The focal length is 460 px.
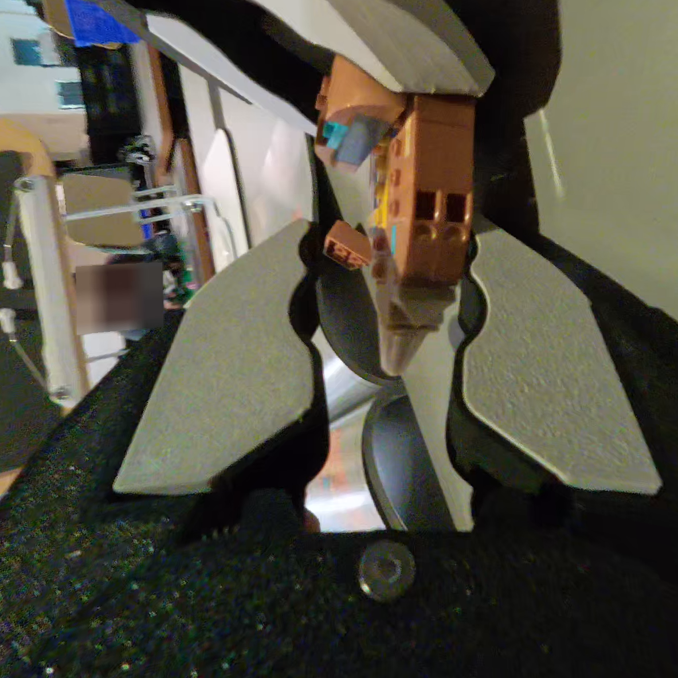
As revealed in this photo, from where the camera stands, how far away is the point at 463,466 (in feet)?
0.26

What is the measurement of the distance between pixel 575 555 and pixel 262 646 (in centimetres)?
3.4

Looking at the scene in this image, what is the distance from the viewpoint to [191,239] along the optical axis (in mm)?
1735

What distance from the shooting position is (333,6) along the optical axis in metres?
0.08

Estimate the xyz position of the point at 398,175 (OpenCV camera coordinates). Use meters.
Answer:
(0.016, -0.042, 0.110)

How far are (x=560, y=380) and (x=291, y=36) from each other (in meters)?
0.14

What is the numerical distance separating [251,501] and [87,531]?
2.0 cm

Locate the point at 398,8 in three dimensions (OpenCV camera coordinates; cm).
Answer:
(1.2, -6.6, 8.1)

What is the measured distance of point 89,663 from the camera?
0.05 meters

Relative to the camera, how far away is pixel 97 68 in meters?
2.17

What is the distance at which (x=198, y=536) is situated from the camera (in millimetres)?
69

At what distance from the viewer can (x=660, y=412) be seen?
69mm

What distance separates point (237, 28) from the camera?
0.13 meters

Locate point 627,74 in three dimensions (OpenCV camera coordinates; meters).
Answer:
(0.060, -0.055, 0.081)

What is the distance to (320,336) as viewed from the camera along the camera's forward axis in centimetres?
21.8

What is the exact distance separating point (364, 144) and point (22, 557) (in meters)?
0.11
